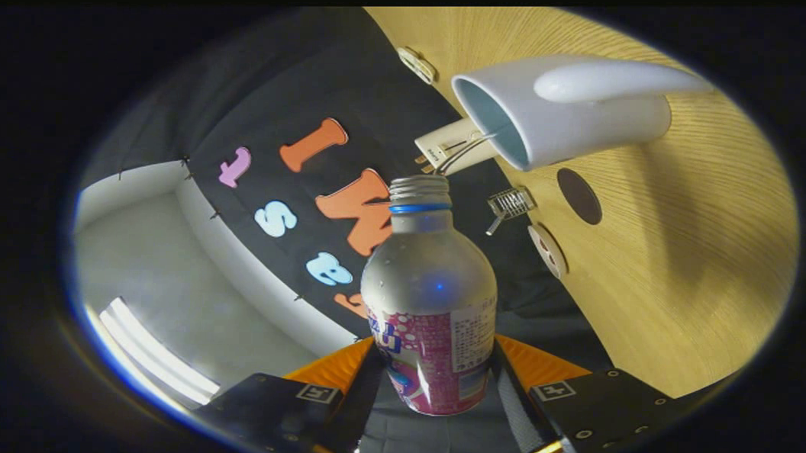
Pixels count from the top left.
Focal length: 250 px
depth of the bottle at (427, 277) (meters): 0.095
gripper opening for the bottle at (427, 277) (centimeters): 5.8
